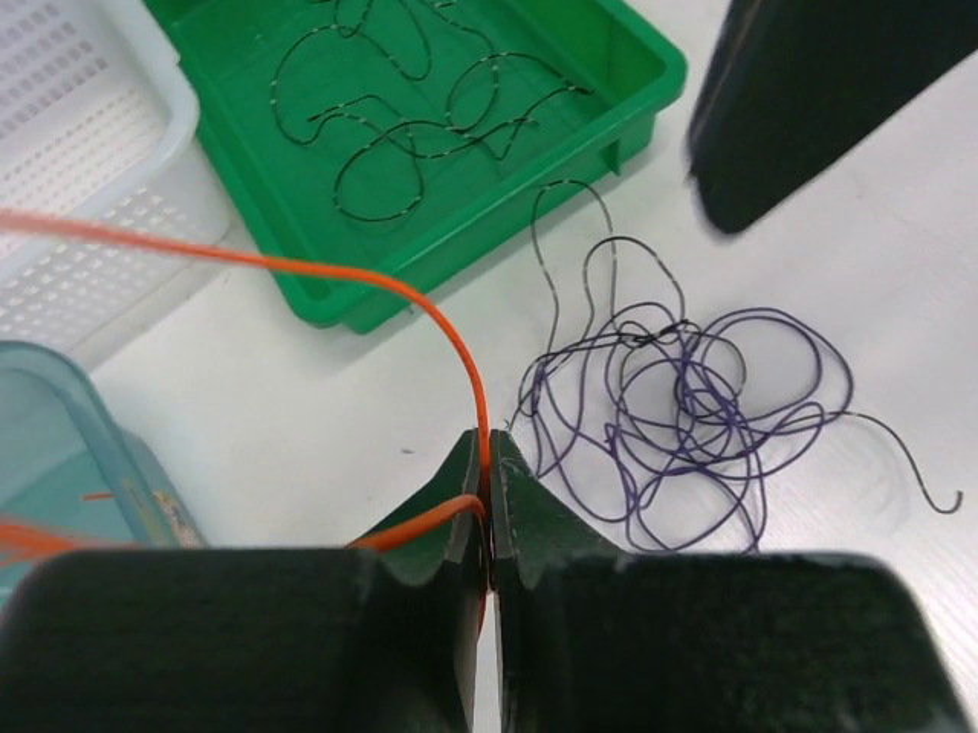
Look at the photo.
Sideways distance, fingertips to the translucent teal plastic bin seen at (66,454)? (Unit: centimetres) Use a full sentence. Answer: The sideways correction needed to align the end effector with the translucent teal plastic bin seen at (66,454) is 26.7 cm to the left.
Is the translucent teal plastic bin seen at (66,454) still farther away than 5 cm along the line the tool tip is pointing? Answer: yep
